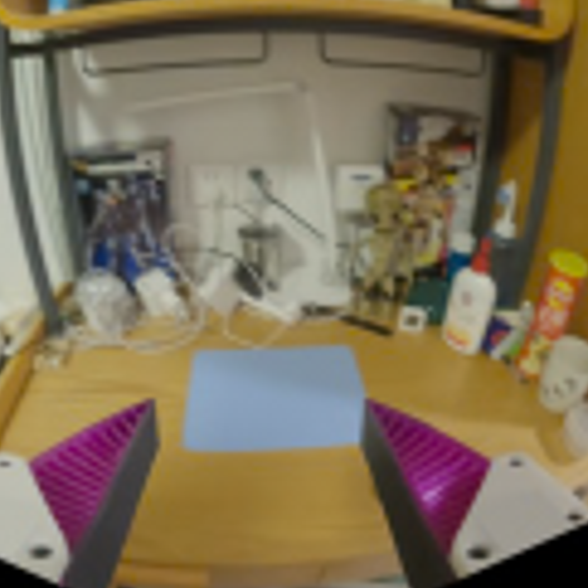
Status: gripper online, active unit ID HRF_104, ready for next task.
Compare the depth of the point at (425, 89) and the point at (313, 259); which is closer to the camera? the point at (425, 89)
Which is nearest the camera out of the point at (206, 415) and the wooden desk @ (255, 517)? the wooden desk @ (255, 517)
Which is the far one, the orange-topped container @ (556, 294) or the point at (366, 7)? the orange-topped container @ (556, 294)
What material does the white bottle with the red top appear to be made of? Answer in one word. Plastic
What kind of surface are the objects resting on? A wooden desk
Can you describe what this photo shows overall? A gripper with two purple-lined fingers reaches over a cluttered desk with a flat blue mat in the middle. Along the back are white cables, a golden figure and two pictures or boxes with busy artwork. On the right are a white bottle with a red top, a red tube with a yellow lid and other small items.
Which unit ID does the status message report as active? The active unit ID is HRF_104.
Is the point at (289, 294) at less than 200cm from the camera? yes
